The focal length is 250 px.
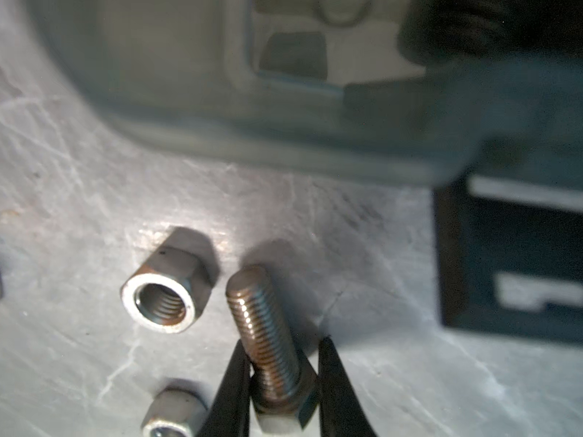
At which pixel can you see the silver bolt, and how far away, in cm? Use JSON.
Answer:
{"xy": [265, 321], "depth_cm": 7.8}

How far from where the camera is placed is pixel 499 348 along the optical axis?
99 millimetres

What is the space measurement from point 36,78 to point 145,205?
41mm

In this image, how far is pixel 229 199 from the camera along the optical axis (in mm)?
77

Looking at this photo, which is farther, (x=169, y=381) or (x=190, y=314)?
(x=169, y=381)

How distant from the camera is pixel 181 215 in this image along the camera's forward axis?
8.0 cm

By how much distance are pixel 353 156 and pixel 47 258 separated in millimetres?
111

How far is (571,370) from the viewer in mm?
103

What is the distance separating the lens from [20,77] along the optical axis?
0.064 meters

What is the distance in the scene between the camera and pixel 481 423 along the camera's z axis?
118mm

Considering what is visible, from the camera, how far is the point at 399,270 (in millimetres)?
86

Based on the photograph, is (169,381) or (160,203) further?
(169,381)

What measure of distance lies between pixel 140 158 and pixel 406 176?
3.12 inches

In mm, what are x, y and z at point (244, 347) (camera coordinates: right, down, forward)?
(-16, 41, 84)

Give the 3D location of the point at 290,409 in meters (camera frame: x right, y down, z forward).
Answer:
(0.000, 0.057, 0.080)

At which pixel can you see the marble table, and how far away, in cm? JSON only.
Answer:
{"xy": [59, 190], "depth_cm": 7.7}

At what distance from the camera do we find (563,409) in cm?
11.2

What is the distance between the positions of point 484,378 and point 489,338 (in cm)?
2.2

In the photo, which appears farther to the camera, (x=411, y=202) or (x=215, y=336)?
(x=215, y=336)
